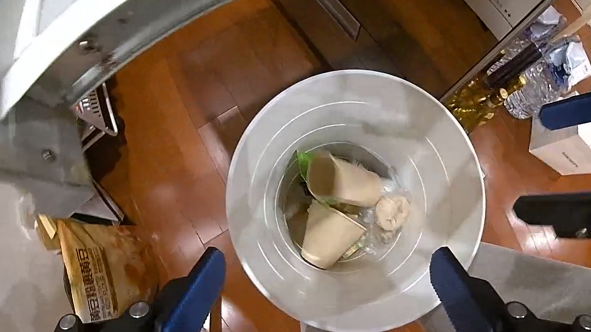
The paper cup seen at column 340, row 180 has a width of 5.6 cm.
